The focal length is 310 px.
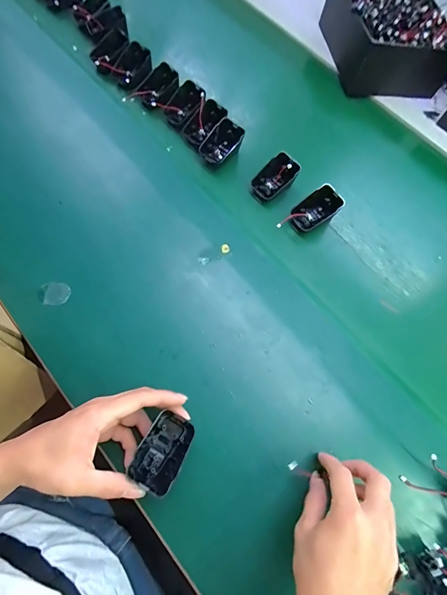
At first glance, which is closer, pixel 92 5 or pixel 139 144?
pixel 139 144

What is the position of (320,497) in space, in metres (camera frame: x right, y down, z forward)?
(0.089, 0.185, 0.284)

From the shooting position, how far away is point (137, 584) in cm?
37.5

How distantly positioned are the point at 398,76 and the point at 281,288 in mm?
480

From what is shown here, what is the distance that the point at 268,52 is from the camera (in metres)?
0.608

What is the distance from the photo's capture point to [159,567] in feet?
1.299

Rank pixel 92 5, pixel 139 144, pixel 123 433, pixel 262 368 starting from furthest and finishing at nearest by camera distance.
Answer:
pixel 92 5 > pixel 139 144 > pixel 262 368 > pixel 123 433

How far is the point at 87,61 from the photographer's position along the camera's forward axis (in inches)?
21.68

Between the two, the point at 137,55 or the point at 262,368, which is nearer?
the point at 262,368

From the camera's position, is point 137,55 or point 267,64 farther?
point 267,64

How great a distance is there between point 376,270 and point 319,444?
24.9 cm

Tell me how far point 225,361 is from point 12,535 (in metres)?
0.315

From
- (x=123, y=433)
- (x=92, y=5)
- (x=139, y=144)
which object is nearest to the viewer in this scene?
(x=123, y=433)

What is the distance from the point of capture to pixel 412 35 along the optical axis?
0.542 meters

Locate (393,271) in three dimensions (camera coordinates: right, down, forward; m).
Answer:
(0.241, -0.035, 0.437)

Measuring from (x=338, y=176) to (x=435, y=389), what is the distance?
0.590m

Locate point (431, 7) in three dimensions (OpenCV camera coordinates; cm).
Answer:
(36.5, -50.6, 54.8)

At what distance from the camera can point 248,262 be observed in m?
0.424

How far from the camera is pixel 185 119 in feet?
1.655

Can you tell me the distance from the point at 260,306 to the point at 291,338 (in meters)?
0.057

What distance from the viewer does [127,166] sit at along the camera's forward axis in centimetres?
49.5

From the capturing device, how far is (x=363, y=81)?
0.566 meters

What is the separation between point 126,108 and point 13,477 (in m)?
0.530
